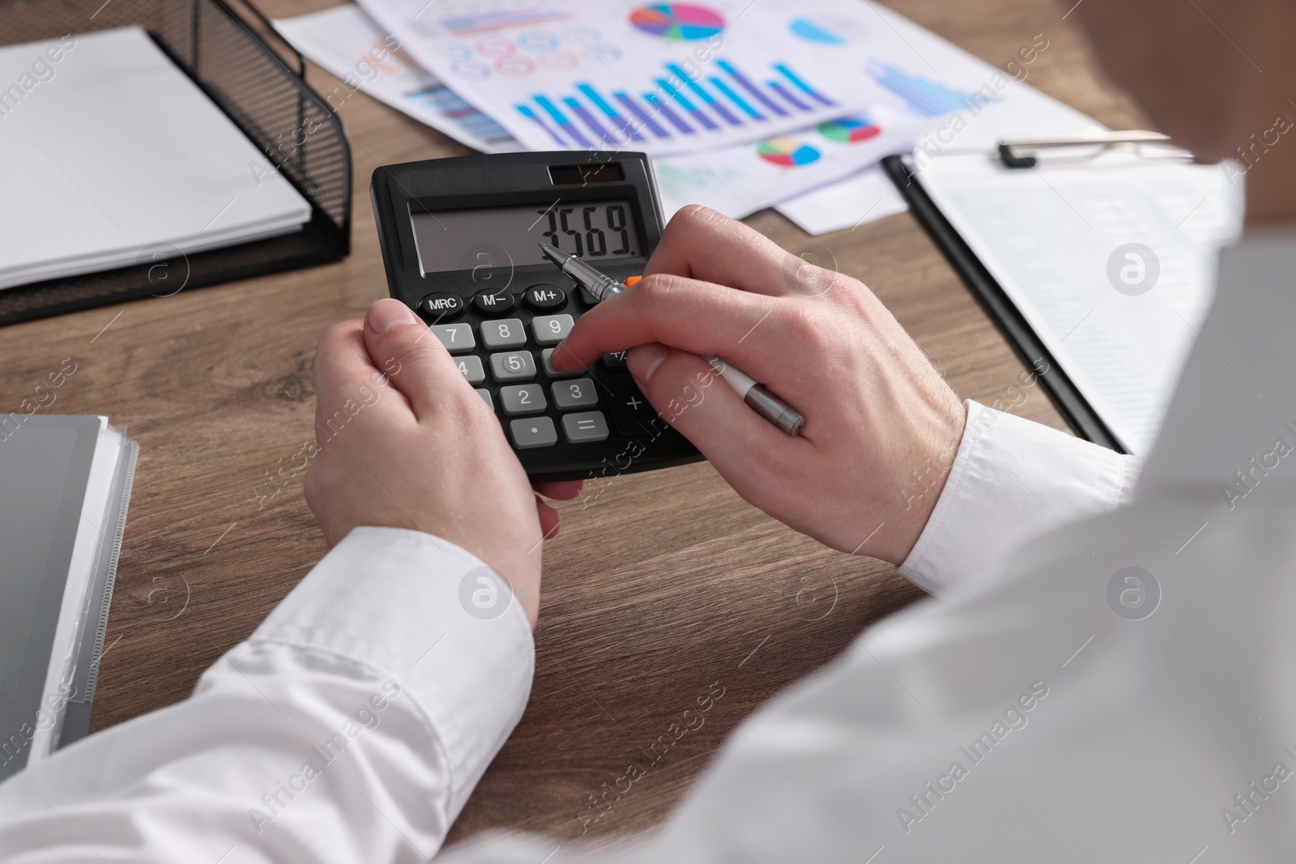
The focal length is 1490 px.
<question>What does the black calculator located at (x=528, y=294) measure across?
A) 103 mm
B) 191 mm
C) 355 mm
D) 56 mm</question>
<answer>A</answer>
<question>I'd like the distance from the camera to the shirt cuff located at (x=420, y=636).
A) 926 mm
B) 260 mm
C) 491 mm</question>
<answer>C</answer>
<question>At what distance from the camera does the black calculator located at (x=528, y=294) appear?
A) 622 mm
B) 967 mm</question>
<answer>A</answer>
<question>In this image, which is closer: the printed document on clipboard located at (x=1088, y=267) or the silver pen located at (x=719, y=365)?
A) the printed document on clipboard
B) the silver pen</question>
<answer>B</answer>
